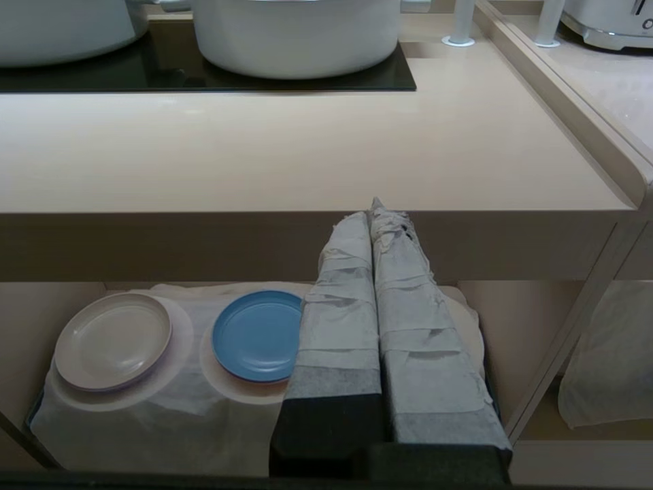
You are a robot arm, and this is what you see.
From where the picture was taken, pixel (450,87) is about 23.4 inches away.
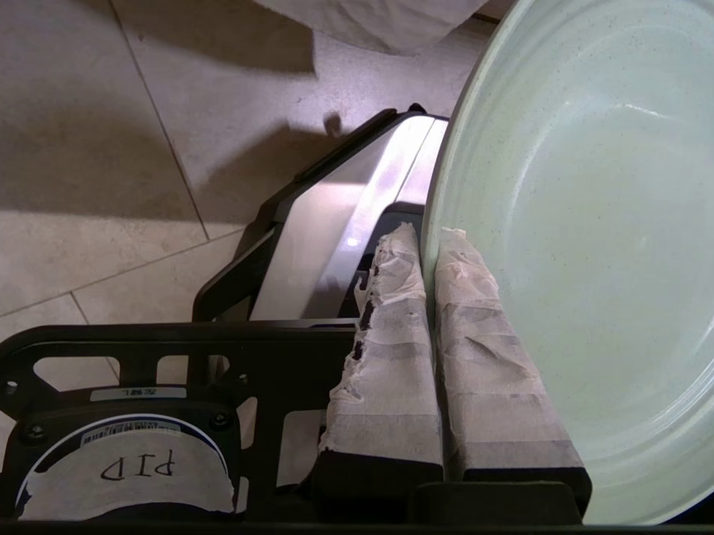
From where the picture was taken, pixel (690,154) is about 6.7 inches away.
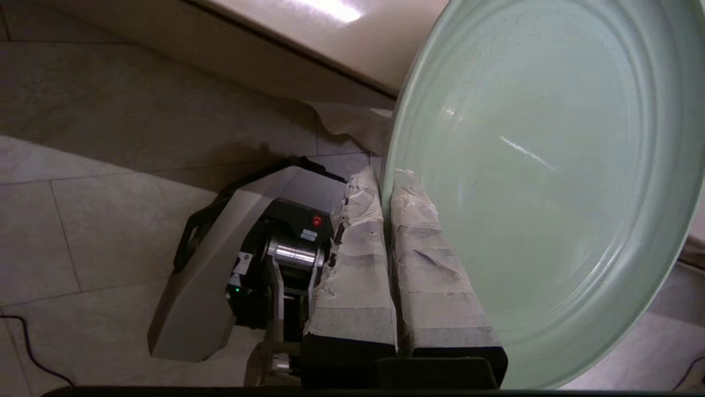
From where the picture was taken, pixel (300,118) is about 42.6 inches away.
